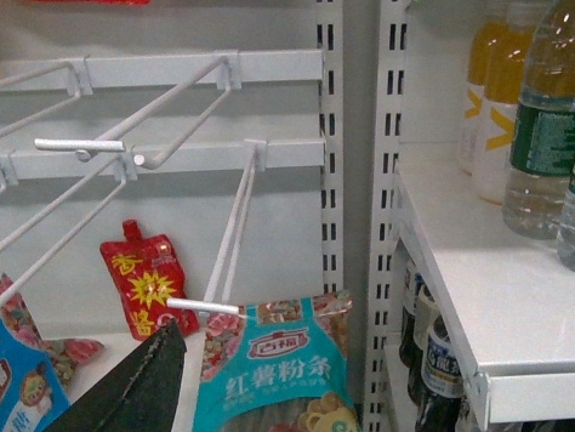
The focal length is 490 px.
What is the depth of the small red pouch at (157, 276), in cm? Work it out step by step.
Physical size ≈ 8.6 cm
Opposite edges: (119, 292), (180, 268)
Size in the image = √((180 - 119)² + (292 - 268)²) = 66 px
Distance = focal length × physical size / size in the image = 490 × 8.6 / 66 = 63.8 cm
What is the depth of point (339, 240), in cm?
66.5
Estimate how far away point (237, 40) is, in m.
0.510
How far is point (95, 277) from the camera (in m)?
0.644
